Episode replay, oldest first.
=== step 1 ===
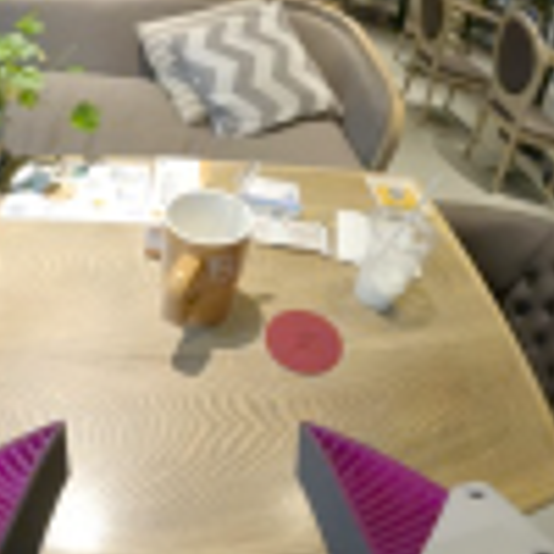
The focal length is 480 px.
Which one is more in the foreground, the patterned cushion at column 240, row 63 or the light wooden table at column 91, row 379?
the light wooden table
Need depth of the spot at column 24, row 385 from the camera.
420 millimetres from the camera.
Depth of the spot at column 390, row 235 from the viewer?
It's roughly 569 millimetres from the lens.
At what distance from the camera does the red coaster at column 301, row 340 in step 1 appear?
541 millimetres or so.
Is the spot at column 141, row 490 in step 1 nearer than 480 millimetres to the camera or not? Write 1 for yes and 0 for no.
1
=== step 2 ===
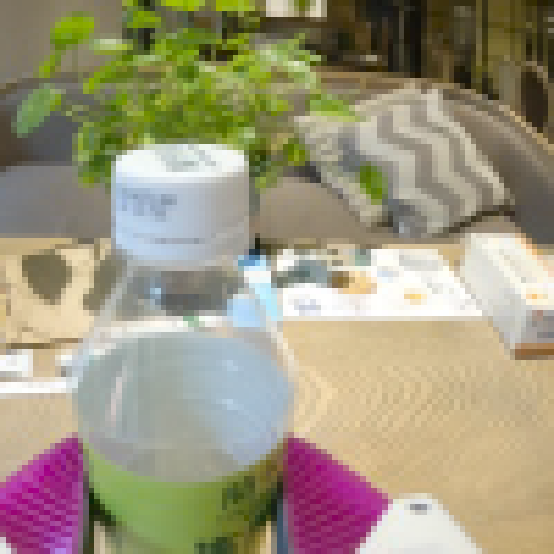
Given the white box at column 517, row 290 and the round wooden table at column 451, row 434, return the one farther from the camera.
Probably the white box.
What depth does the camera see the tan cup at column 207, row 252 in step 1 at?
It's 439 millimetres away.
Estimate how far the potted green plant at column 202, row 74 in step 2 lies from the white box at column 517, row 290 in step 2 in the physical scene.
My estimate is 344 millimetres.
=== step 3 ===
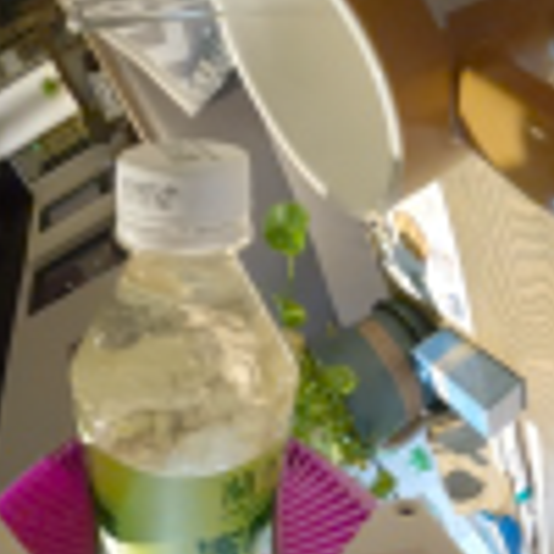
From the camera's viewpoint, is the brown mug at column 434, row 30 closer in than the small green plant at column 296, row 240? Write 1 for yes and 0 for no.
1
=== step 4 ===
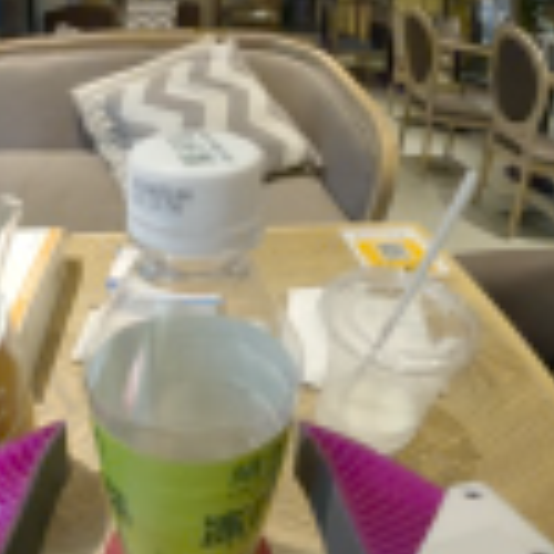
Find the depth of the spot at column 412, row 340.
That's 265 millimetres.
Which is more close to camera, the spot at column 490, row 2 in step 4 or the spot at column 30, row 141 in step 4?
The nearer one is the spot at column 30, row 141 in step 4.
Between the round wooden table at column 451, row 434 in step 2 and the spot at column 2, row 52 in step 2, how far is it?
Just about 1927 millimetres.
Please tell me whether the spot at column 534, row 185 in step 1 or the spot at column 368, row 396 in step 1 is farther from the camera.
The spot at column 534, row 185 in step 1 is more distant.
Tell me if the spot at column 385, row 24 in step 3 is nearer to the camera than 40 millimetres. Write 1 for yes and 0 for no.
0
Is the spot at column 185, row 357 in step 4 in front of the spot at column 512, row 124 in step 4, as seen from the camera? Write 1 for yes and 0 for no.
1
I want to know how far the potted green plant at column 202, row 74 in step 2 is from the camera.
Its depth is about 390 millimetres.
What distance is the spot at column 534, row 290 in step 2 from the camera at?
It's roughly 409 millimetres from the lens.
